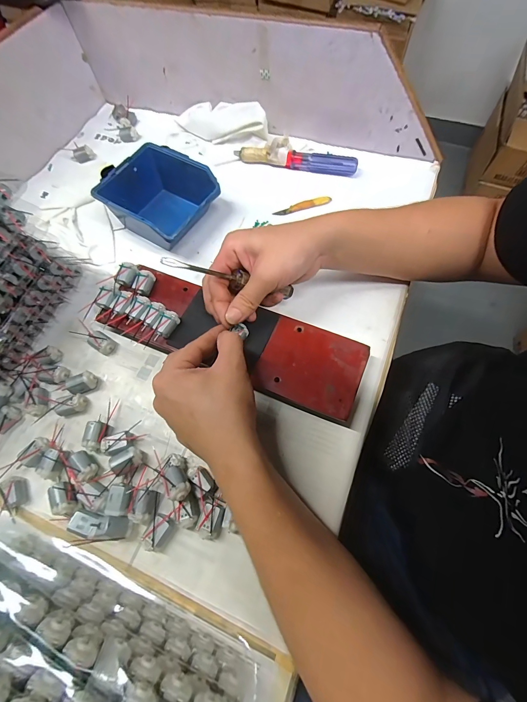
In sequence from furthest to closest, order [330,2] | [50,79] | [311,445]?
[330,2] > [50,79] > [311,445]

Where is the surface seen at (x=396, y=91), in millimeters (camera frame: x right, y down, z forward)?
(167, -326, 382)

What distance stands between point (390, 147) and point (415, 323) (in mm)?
921

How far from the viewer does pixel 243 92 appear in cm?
45.0

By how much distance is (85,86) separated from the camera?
1.694 ft

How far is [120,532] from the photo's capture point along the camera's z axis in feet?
0.87

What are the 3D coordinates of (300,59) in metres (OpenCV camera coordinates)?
(0.048, -0.379, 0.395)

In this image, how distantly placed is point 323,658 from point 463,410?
0.29 m

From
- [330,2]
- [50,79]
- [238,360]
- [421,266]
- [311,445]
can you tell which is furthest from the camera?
[330,2]

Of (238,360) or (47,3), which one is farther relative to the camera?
(47,3)

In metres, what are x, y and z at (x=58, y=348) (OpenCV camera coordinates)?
(-0.242, -0.003, 0.359)

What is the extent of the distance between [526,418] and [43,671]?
0.45m

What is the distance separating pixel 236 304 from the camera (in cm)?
29.4

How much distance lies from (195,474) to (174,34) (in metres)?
0.57

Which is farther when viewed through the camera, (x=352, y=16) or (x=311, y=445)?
(x=352, y=16)

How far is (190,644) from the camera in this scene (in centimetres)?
23.6

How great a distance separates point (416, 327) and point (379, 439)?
3.245 ft

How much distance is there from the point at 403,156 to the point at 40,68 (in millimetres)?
561

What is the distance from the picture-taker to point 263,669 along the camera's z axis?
0.778ft

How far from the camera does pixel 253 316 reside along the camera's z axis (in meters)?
0.32

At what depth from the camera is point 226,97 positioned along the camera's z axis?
466mm

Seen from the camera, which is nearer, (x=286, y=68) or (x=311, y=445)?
(x=311, y=445)

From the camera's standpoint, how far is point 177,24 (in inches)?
16.06
